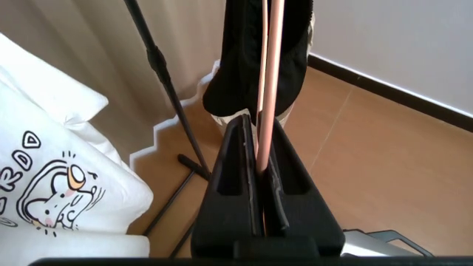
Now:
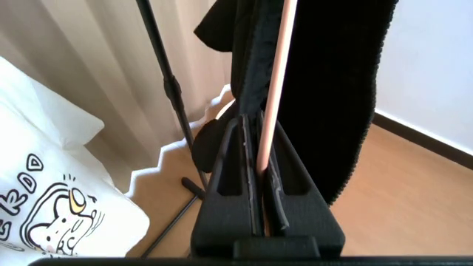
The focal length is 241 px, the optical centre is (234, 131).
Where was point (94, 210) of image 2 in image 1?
[95, 187]
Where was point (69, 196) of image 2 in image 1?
[67, 173]
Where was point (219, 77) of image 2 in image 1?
[209, 52]
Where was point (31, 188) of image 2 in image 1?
[26, 166]
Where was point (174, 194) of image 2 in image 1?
[171, 171]
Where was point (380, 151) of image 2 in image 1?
[371, 115]
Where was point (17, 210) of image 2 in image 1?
[12, 187]
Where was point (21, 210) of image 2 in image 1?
[16, 187]
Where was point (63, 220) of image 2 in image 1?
[62, 195]
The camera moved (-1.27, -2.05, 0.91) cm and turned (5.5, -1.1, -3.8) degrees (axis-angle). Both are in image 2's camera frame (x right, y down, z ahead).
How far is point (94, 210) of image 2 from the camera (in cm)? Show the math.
Same point in image 1: (95, 187)
Lens distortion: small
With the camera's turn undone = (95, 187) rotated by (-5.5, 1.1, 3.8) degrees = (93, 202)
Disparity in y = 202 − 210 = -8 px, too small to triangulate
Depth by eye ≈ 52.7 cm
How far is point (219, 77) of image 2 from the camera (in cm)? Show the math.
Same point in image 1: (209, 52)
Lens distortion: small
With the camera's turn undone = (209, 52) rotated by (-5.5, 1.1, 3.8) degrees = (219, 76)
Disparity in y = 76 − 77 = -1 px, too small to triangulate
Depth by eye ≈ 141.6 cm
